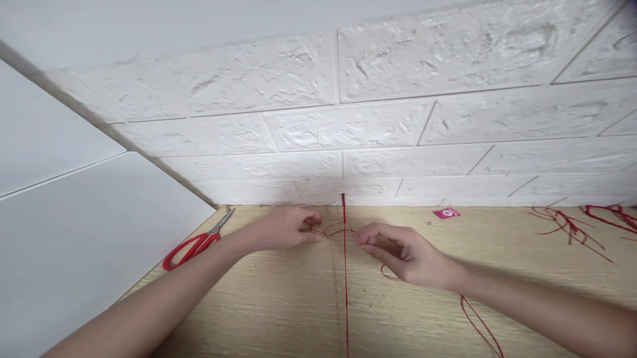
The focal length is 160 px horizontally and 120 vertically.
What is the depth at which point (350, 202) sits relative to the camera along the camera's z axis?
0.357 m

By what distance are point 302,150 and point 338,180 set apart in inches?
3.90

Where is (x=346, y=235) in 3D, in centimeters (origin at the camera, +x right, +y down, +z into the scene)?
(4.5, 13.9, 29.2)

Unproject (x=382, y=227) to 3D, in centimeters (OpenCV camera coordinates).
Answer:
(8.2, 8.7, 21.4)

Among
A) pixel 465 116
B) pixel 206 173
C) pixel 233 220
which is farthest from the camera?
pixel 233 220

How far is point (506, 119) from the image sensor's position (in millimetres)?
181

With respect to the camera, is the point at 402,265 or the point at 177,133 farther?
the point at 177,133

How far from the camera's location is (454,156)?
0.751 ft

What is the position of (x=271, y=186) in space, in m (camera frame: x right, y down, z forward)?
(-0.105, 0.020, 0.324)

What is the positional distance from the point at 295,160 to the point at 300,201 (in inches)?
5.87

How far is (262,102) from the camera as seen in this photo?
0.180 meters

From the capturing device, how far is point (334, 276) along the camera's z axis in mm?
246

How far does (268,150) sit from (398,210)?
1.002ft

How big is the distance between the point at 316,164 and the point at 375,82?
0.507 ft

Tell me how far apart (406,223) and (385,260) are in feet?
0.447

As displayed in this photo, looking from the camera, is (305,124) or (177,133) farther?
(177,133)

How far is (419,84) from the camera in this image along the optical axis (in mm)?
157

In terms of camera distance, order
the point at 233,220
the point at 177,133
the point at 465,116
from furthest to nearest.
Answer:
1. the point at 233,220
2. the point at 177,133
3. the point at 465,116

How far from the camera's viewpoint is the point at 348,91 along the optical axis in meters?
0.167

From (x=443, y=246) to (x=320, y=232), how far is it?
0.214m

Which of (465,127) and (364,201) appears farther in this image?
(364,201)

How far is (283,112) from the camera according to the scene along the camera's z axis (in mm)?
191

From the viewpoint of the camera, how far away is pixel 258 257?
11.19 inches
